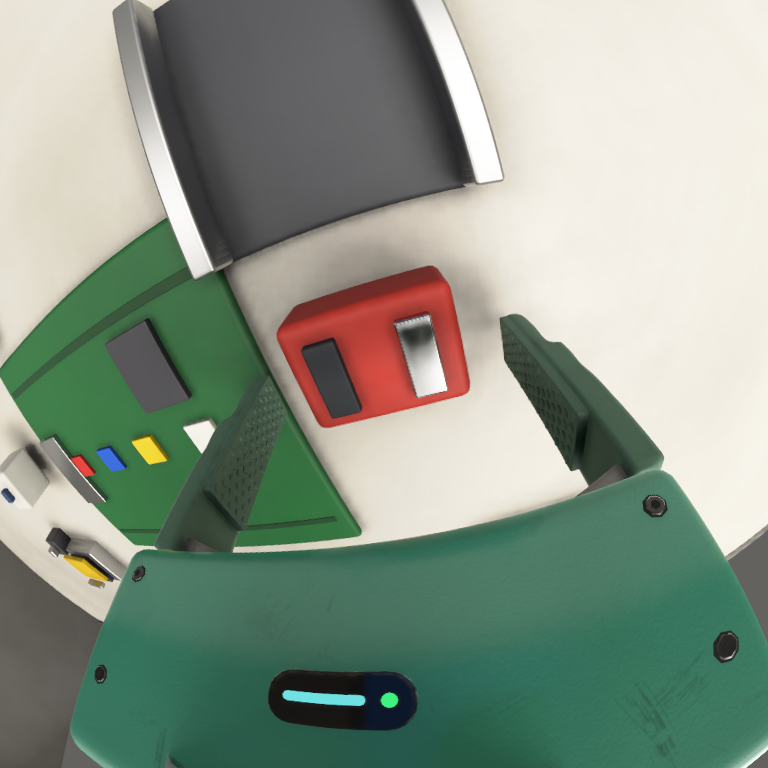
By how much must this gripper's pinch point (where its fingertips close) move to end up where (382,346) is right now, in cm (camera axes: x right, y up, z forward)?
(-0.1, 0.5, -3.4)

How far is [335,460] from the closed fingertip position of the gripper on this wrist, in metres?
0.08

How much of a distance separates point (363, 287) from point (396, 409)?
47 mm

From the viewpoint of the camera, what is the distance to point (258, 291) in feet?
0.48

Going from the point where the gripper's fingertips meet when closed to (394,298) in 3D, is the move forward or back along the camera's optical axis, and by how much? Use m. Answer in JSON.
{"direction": "back", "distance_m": 0.042}

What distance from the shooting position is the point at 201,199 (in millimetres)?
107

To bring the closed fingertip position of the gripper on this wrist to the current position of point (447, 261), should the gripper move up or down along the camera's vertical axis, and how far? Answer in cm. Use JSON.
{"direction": "up", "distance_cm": 4.7}

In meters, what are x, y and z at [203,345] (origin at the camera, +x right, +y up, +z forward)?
(-0.090, 0.019, 0.151)

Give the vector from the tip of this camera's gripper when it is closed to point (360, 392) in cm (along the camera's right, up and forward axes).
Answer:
(-0.9, -1.0, -2.5)

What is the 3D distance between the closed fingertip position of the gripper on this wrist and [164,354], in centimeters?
11.6

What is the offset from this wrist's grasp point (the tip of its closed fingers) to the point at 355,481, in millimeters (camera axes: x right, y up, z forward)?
(-19, -71, 65)

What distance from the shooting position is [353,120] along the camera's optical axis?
0.330 ft

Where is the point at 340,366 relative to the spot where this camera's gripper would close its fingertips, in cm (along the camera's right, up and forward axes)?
(-1.5, -0.1, -3.5)

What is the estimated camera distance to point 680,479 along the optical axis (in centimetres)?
23.2

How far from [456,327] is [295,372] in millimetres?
58

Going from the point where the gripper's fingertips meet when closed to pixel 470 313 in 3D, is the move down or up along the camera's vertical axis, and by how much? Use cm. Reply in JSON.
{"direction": "up", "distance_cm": 2.6}

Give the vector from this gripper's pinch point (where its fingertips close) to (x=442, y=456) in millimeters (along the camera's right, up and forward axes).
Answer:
(35, -51, 54)

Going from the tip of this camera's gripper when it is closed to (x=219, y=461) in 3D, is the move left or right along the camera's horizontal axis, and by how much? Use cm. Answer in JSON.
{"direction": "left", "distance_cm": 5.5}

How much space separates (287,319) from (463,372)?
66 mm

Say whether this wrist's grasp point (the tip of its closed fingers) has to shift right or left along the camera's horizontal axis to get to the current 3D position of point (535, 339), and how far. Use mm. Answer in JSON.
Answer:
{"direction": "right", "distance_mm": 53}
